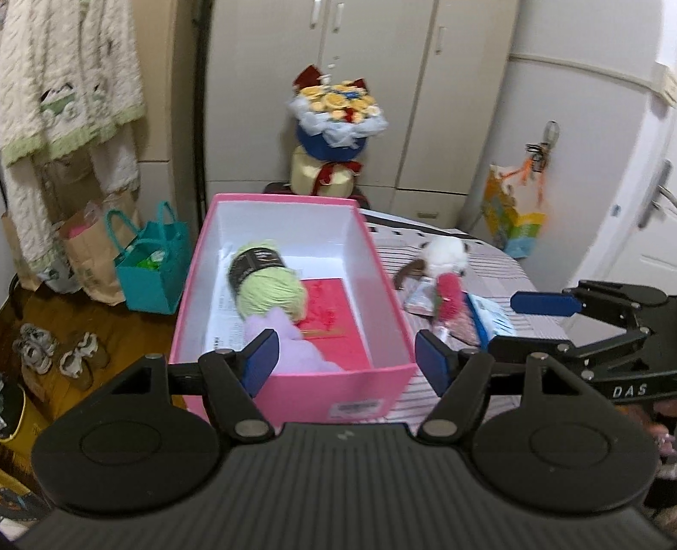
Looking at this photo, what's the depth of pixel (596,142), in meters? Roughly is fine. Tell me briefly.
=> In this image, the depth of pixel (596,142) is roughly 0.60 meters.
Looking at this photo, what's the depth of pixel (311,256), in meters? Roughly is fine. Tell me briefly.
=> In this image, the depth of pixel (311,256) is roughly 0.52 meters.
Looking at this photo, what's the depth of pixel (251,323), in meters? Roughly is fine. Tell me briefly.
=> In this image, the depth of pixel (251,323) is roughly 0.34 meters.
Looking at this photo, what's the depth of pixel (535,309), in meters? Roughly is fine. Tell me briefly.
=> In this image, the depth of pixel (535,309) is roughly 0.22 meters.
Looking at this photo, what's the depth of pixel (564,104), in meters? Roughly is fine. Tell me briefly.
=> In this image, the depth of pixel (564,104) is roughly 0.70 meters.
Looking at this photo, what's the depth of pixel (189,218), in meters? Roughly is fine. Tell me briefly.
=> In this image, the depth of pixel (189,218) is roughly 1.30 meters.
